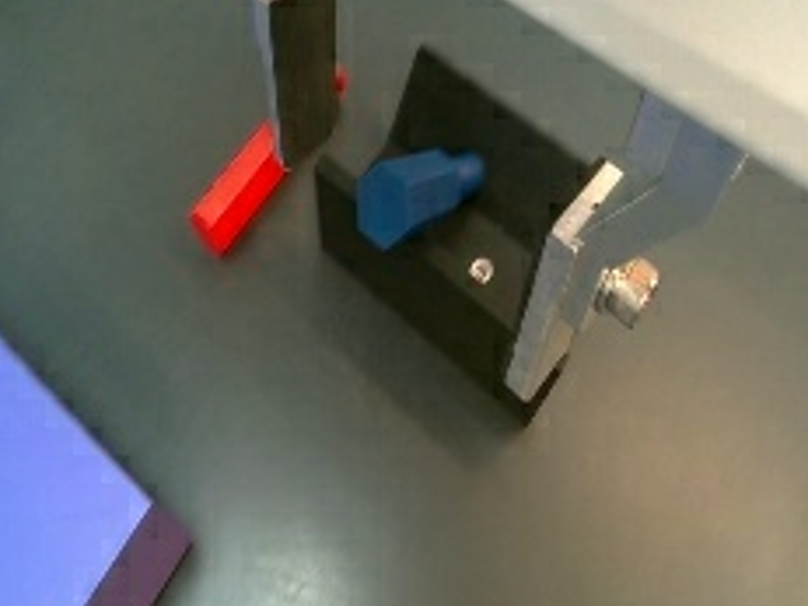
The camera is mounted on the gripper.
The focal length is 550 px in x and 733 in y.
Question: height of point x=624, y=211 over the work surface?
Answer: Point x=624, y=211 is 15.7 centimetres above the work surface.

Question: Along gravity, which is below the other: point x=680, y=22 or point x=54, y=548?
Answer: The one that's lower is point x=54, y=548.

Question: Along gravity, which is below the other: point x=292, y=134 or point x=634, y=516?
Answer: Of point x=292, y=134 and point x=634, y=516, point x=634, y=516 is lower.

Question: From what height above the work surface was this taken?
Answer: The camera is 23.5 centimetres above the work surface.

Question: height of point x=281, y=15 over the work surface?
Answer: Relative to the work surface, the height of point x=281, y=15 is 13.3 centimetres.

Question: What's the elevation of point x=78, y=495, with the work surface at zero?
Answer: Measured up from the work surface, point x=78, y=495 is at 5.4 centimetres.

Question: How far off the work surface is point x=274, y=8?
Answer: Measured up from the work surface, point x=274, y=8 is at 13.5 centimetres.

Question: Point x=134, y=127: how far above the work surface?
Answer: Measured up from the work surface, point x=134, y=127 is at 0.0 centimetres.

